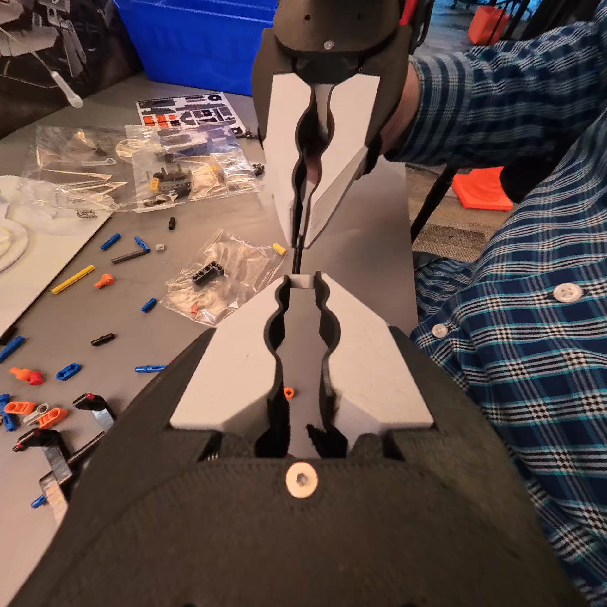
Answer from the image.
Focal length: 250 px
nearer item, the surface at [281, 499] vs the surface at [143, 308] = The surface at [281, 499].
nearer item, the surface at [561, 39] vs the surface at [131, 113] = The surface at [561, 39].
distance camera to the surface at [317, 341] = 23.4cm.
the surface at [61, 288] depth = 23.8cm.
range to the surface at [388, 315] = 25.5cm.
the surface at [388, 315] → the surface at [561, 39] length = 27.5cm.
